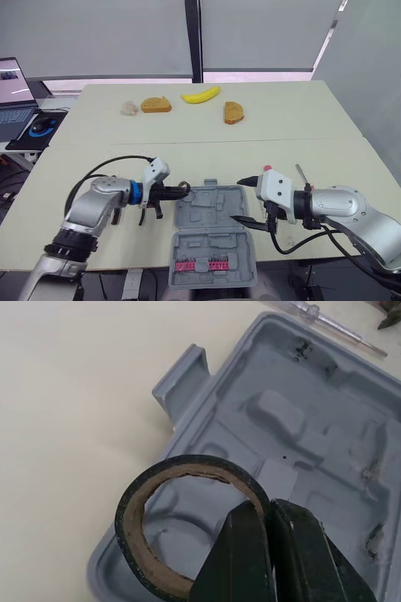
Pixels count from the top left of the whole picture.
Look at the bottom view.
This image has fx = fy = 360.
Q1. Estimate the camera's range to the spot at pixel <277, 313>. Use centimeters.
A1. 22.5

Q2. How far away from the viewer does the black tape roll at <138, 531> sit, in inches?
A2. 3.7

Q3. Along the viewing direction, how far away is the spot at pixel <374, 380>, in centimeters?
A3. 22.3

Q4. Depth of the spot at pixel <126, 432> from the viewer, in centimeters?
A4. 17.9

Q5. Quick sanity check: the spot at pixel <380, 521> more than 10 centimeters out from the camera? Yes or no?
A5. yes

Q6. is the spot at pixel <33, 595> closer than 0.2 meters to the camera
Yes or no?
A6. yes

